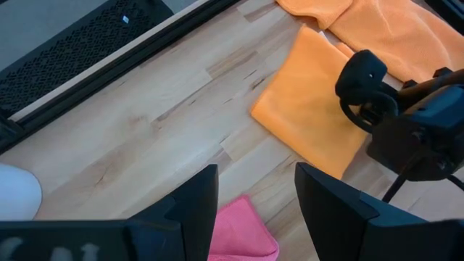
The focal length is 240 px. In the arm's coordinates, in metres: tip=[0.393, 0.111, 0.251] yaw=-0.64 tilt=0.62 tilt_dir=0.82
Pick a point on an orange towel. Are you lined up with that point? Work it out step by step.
Orange towel: at (297, 109)
Going straight down, the gripper lands at: (229, 190)
Offset right in the picture ≈ 0.110 m
Offset up in the picture ≈ 0.125 m
Picture right, in the arm's axes = (cos(yaw), sin(yaw)) = (cos(-0.64), sin(-0.64)) = (0.802, -0.597)
Picture up, in the arm's axes = (-sin(yaw), cos(yaw)) = (0.597, 0.802)
Move = offset right × picture right + offset up × picture up = 0.110 × (0.802, -0.597) + 0.125 × (0.597, 0.802) = (0.163, 0.035) m
Target = tip + move = (0.393, 0.111) + (0.163, 0.035) = (0.556, 0.146) m
Distance to move = √(0.163² + 0.035²) = 0.167 m
Lined up (within 0.02 m)? 0.167 ≥ 0.02, so no
